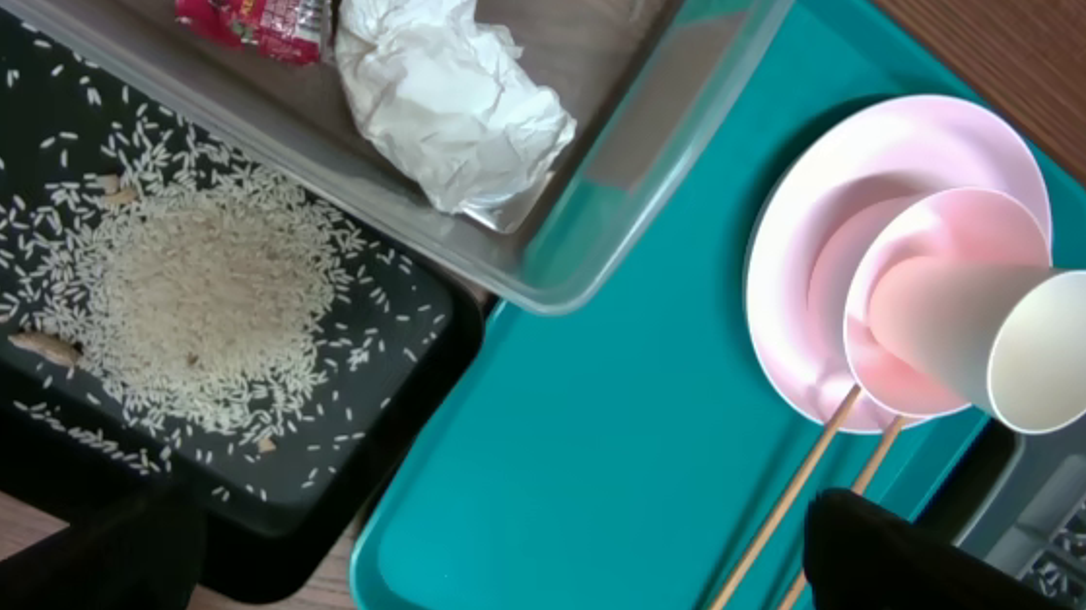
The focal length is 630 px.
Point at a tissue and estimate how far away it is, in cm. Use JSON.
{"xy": [438, 72], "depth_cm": 24.7}
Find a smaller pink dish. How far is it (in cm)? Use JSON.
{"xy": [970, 228], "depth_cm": 33.2}
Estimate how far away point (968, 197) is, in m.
0.31
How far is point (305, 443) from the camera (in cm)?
32.5
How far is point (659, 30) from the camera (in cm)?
30.4
